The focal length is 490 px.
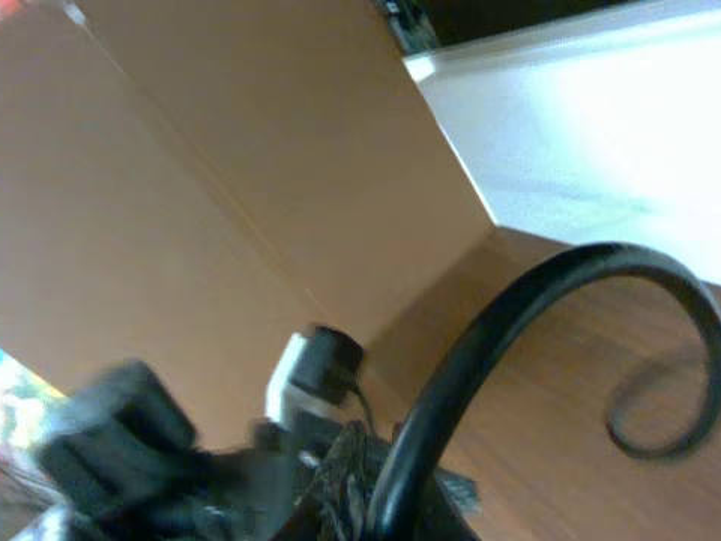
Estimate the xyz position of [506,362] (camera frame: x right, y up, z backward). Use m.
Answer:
(0.234, -0.147, -0.766)

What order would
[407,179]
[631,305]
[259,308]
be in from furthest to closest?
[407,179] > [259,308] > [631,305]

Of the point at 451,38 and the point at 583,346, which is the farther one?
the point at 451,38

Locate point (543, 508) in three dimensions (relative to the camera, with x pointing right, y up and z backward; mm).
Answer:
(219, -285, -570)

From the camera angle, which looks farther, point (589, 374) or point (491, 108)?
point (491, 108)

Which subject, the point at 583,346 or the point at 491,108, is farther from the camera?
the point at 491,108

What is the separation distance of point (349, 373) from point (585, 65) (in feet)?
1.643

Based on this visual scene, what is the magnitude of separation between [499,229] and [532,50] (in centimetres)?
46.6

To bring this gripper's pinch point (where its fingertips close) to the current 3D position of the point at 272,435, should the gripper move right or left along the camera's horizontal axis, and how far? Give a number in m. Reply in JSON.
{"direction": "left", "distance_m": 0.051}

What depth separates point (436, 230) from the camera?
100.0 cm

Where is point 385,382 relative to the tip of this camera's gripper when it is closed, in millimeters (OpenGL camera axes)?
(42, -169, -793)

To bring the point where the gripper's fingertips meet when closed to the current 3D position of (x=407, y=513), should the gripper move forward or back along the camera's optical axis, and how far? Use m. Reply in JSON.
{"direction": "back", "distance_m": 0.034}

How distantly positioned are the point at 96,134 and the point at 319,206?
35.8 cm

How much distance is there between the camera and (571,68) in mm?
606

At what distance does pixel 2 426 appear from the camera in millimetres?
2104

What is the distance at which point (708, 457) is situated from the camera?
50.9 centimetres

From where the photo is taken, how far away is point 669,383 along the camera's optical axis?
0.591 m

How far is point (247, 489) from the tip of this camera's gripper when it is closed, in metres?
0.195

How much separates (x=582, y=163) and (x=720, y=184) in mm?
197

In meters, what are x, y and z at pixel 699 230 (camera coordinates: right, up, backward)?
(0.448, 0.053, -0.620)

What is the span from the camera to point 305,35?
797 millimetres

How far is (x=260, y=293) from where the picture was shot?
880mm

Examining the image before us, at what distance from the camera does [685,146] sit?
54.8 cm

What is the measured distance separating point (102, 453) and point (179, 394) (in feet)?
2.087

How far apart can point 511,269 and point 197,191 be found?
0.579 meters

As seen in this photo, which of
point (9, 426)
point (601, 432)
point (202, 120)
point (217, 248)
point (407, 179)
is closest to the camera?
point (601, 432)

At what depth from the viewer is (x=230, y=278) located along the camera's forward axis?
85.3 centimetres
